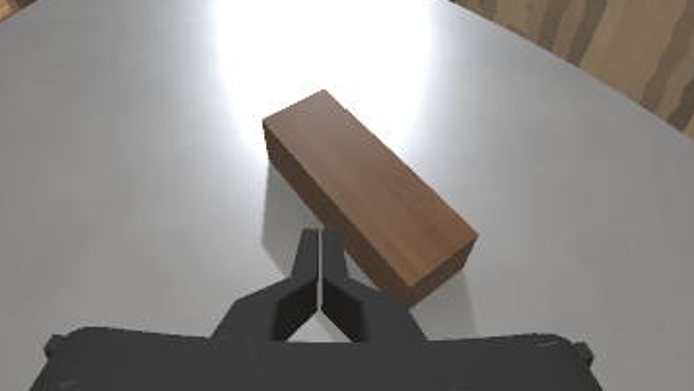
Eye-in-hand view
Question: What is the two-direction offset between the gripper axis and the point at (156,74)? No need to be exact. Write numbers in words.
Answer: thirteen centimetres to the left and two centimetres up

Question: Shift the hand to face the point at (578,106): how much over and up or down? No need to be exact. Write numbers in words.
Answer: nineteen centimetres to the right and one centimetre up

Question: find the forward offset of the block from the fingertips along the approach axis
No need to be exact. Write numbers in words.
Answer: eight centimetres

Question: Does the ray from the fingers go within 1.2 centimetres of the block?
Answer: nope

